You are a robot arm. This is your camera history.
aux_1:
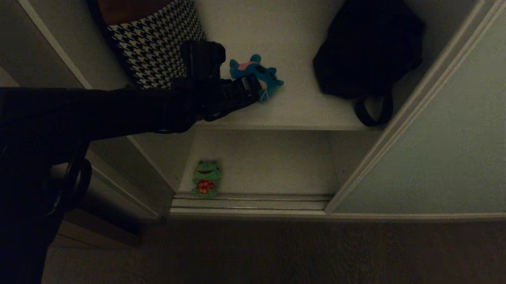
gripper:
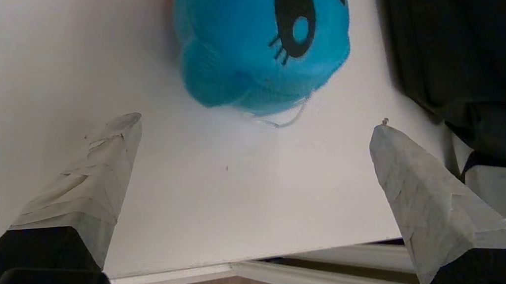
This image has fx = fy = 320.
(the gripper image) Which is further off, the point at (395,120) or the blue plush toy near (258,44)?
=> point at (395,120)
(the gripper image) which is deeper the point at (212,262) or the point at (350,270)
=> point at (350,270)
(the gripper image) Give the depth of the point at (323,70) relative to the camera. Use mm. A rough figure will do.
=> 160
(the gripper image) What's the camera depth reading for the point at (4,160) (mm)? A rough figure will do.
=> 130
